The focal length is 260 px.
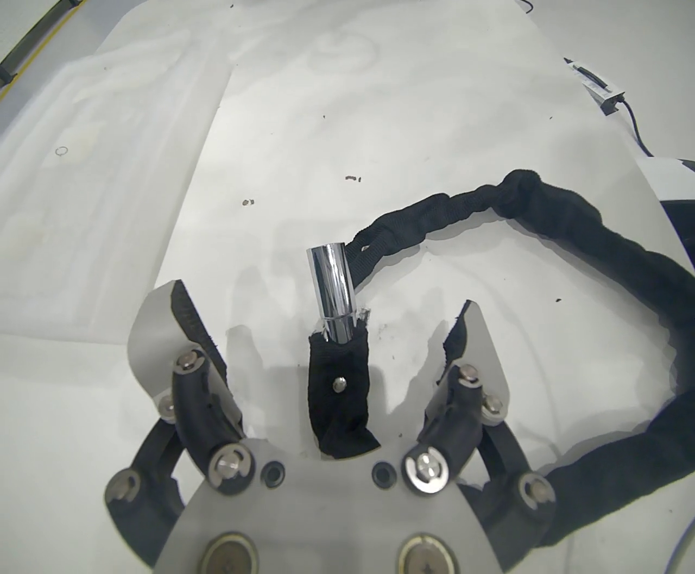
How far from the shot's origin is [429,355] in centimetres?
13.7

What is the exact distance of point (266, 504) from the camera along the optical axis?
53 millimetres

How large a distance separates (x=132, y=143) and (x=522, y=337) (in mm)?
289

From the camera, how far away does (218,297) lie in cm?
16.7

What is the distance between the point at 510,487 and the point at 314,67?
343 millimetres

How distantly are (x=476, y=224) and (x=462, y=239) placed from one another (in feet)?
0.051

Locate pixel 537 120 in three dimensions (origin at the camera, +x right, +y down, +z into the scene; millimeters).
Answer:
(162, -135, 192)

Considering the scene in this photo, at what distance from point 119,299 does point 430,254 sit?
0.196 meters

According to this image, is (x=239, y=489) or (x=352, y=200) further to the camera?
(x=352, y=200)

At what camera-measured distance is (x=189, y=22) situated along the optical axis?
1.124ft

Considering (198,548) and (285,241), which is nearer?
(198,548)

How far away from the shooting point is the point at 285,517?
0.051 metres

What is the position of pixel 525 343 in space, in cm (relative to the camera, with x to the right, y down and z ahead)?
(10.2, 2.7, 13.3)

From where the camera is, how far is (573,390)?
0.401 feet

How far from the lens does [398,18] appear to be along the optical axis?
0.275 metres

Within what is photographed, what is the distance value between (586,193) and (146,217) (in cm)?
30.2

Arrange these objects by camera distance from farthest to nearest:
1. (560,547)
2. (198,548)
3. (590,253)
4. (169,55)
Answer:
(169,55) → (590,253) → (560,547) → (198,548)

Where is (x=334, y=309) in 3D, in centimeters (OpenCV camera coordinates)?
(0.1, 0.8, 11.7)

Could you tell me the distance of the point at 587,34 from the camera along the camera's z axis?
3.777ft

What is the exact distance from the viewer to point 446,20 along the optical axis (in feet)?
0.861

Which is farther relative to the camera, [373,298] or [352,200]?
[352,200]

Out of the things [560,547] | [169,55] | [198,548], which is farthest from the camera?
[169,55]

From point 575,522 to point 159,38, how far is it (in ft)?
1.565
